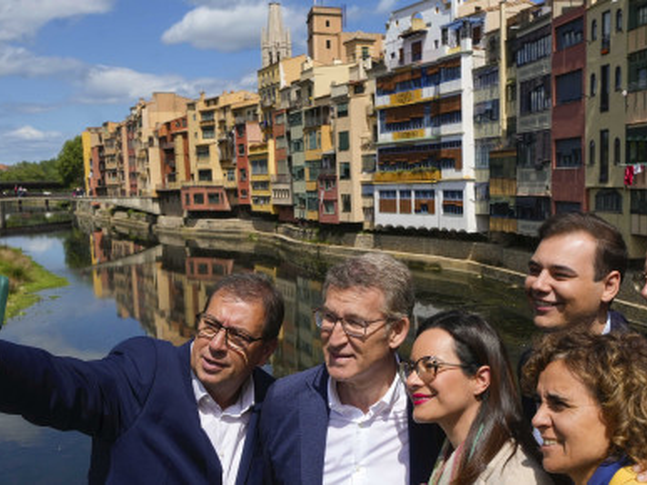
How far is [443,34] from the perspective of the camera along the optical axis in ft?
110

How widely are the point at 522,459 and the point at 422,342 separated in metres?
0.63

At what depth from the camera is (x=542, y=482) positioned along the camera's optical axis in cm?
275

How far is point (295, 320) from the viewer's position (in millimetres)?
25189

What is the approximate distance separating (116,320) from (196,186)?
35095 millimetres

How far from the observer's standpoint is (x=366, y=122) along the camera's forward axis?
129 feet

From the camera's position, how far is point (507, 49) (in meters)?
30.2

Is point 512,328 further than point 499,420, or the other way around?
point 512,328

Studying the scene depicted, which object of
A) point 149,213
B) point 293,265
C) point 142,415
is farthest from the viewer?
point 149,213

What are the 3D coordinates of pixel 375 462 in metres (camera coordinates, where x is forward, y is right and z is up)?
(3.30, 0.26, -1.10)

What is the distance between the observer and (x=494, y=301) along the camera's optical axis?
25.2m

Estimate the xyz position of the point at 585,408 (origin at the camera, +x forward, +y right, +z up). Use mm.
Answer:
(2531, 983, -626)

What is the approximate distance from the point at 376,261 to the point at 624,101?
2220 cm

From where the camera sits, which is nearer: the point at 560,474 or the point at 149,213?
the point at 560,474

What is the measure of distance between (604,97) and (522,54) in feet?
20.1

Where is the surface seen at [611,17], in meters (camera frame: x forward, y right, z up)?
(22.83, 9.69, 7.62)

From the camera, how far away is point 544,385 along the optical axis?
8.65ft

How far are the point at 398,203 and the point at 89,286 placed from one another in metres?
17.5

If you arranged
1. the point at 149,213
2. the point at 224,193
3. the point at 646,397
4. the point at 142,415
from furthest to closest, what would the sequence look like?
the point at 149,213, the point at 224,193, the point at 142,415, the point at 646,397

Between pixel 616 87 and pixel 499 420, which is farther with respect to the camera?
pixel 616 87

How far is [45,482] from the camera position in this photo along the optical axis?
38.5ft

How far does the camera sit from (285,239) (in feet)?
153

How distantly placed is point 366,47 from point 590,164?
83.6ft
